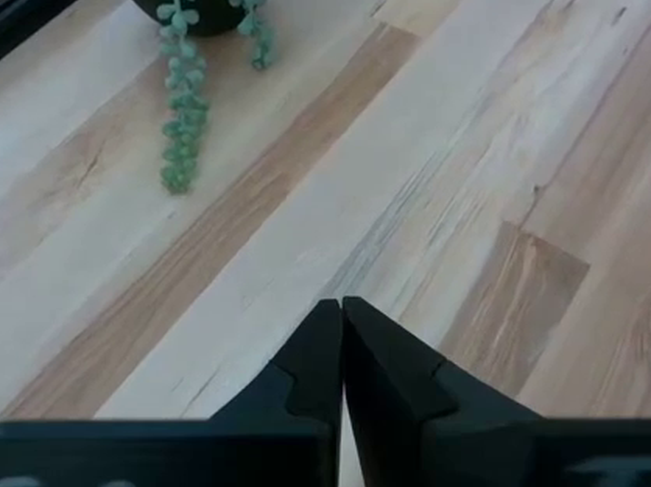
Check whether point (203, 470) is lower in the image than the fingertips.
yes

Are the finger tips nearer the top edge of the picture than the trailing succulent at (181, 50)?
no

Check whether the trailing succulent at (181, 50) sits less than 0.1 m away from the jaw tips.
no

